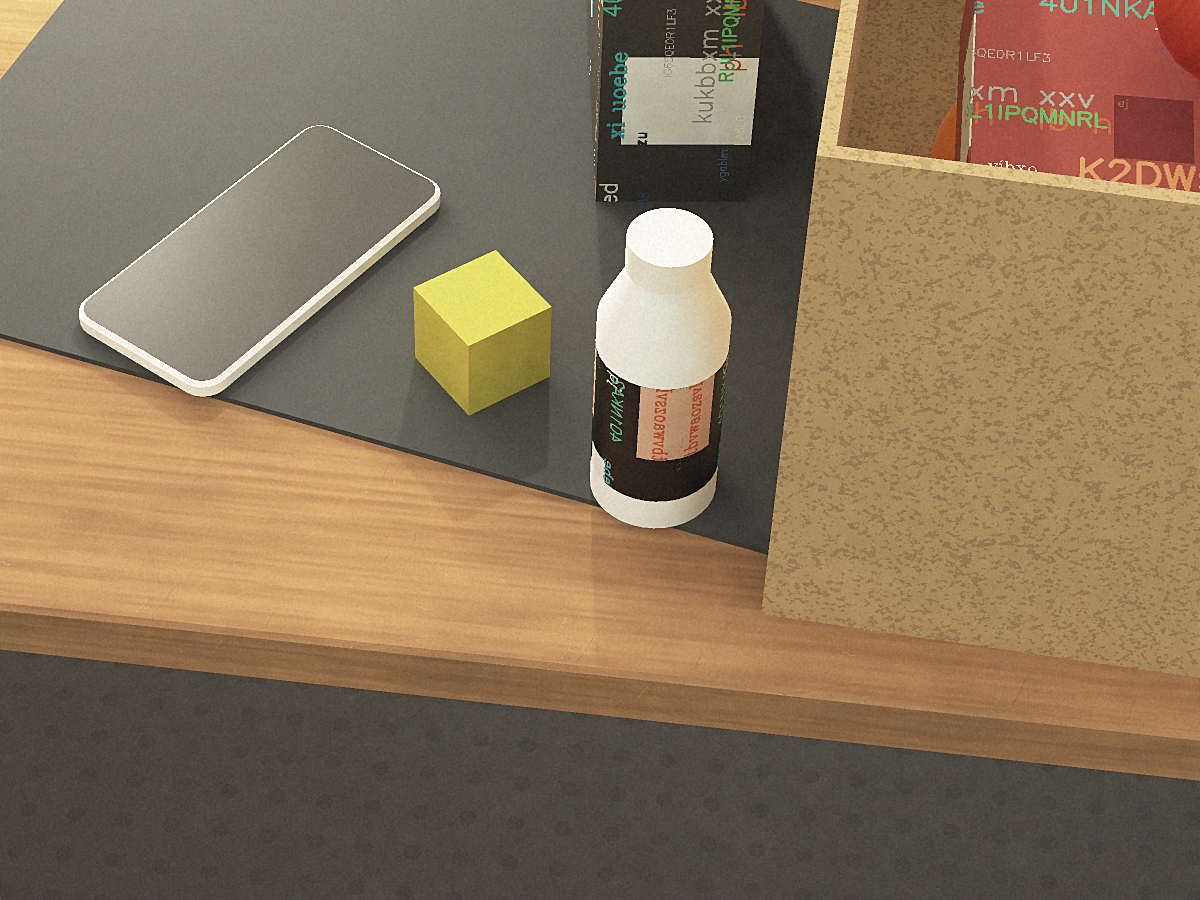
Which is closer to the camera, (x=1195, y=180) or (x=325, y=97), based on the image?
(x=1195, y=180)

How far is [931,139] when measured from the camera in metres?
1.140

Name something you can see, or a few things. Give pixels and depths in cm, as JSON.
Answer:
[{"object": "phone", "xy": [259, 260], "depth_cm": 106.3}, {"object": "cube", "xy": [482, 332], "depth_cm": 99.7}]

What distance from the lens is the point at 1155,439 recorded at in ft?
2.834

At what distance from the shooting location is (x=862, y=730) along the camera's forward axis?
0.948m

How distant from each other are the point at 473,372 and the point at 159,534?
13.3 centimetres

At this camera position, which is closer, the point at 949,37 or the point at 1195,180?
the point at 1195,180

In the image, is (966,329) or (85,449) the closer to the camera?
(966,329)

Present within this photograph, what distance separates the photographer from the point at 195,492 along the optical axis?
99.2cm

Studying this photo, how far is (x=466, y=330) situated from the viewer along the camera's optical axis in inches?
39.27

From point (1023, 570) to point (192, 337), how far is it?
33.9cm

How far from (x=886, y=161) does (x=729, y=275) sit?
11.11 inches

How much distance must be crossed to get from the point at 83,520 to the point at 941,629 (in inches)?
12.57

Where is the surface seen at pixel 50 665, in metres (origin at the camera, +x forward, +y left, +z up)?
(1.898, 0.396, -0.155)

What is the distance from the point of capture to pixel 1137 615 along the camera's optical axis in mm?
928

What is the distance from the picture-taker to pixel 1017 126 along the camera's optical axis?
0.971 metres

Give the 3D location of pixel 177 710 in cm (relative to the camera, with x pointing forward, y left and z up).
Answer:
(187.4, 30.1, -18.5)

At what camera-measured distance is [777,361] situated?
3.430 ft
